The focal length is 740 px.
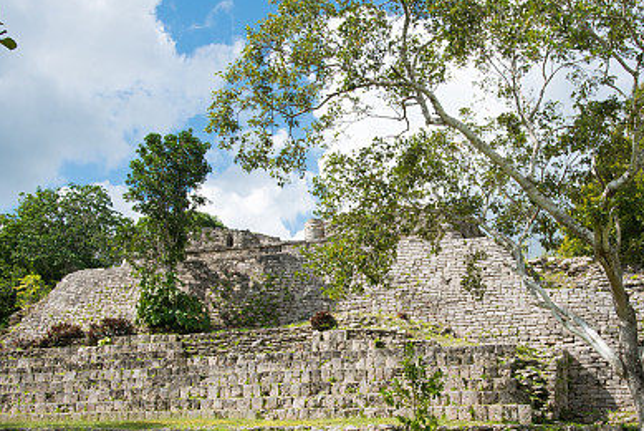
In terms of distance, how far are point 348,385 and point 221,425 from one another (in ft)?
8.20

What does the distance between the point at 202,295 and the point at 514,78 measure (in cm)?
1499

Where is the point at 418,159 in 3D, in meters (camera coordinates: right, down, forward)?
(1.44, -0.81, 10.95)

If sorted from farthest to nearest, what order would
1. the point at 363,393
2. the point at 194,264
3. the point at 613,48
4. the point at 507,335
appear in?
the point at 194,264
the point at 507,335
the point at 363,393
the point at 613,48

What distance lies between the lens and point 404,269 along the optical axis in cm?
1961

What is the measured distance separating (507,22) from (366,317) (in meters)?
10.3

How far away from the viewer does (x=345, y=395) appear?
13.9 metres

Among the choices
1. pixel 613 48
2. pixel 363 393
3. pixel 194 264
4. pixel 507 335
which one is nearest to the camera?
pixel 613 48

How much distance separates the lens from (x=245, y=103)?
10.8m

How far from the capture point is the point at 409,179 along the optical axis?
35.8ft

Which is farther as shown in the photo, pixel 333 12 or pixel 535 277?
pixel 535 277

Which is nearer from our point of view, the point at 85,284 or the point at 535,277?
the point at 535,277

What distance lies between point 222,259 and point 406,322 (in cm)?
805

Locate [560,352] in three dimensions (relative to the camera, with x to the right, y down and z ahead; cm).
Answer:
(507, 289, 1501)

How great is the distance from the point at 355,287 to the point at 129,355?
9575mm

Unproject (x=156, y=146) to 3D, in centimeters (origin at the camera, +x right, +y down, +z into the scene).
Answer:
(-496, -204, 2376)

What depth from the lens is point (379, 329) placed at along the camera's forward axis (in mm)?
17429

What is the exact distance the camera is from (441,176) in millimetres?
11056

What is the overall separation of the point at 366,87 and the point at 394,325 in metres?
8.65

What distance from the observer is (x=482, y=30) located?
35.1 ft

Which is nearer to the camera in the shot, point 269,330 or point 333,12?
point 333,12

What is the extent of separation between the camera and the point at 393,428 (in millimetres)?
10239

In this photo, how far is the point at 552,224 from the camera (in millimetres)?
11329
